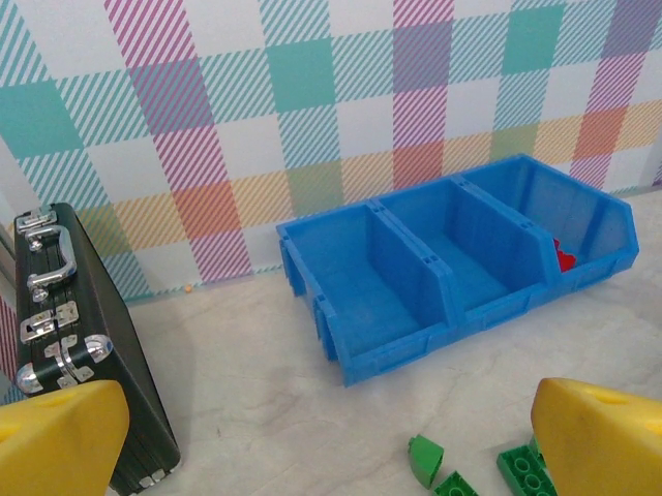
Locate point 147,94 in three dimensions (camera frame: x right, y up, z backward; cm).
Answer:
(-23.1, 20.1, -52.3)

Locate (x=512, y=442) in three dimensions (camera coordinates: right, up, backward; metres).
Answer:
(0.199, -0.206, -0.427)

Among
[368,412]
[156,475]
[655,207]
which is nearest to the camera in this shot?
[156,475]

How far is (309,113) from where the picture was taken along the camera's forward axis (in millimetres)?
586

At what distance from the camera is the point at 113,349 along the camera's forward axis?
0.320 metres

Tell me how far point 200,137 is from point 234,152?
51mm

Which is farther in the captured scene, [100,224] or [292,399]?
[100,224]

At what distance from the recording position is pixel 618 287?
1.932 ft

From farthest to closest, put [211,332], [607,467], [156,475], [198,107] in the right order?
[211,332] > [198,107] > [156,475] > [607,467]

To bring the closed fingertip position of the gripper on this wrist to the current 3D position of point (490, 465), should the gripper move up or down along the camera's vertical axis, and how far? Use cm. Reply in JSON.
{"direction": "down", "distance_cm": 18.6}

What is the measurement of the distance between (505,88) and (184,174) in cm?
51.2

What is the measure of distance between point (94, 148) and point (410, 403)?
0.524 metres

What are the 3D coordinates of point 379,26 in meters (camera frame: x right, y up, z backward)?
(0.072, 0.299, -0.541)

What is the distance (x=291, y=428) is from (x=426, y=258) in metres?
0.258

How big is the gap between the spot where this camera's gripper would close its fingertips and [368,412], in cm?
41.0

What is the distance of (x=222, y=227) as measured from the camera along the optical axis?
658 mm

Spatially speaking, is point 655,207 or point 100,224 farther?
point 655,207

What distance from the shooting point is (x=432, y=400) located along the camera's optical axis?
475 mm

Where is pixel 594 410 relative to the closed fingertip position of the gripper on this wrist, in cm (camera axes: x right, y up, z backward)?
(4.8, 0.6, 1.9)

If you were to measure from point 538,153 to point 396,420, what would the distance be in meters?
0.539

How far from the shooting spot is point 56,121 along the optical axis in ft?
1.692

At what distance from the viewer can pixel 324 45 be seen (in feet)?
1.770

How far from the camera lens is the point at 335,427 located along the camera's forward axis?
0.459m

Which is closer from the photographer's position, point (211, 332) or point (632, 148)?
point (211, 332)

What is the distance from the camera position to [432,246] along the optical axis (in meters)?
0.696

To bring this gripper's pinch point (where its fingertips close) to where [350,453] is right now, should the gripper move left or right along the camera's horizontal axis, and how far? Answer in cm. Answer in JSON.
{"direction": "right", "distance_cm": 2.6}

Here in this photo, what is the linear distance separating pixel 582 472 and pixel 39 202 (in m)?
0.676
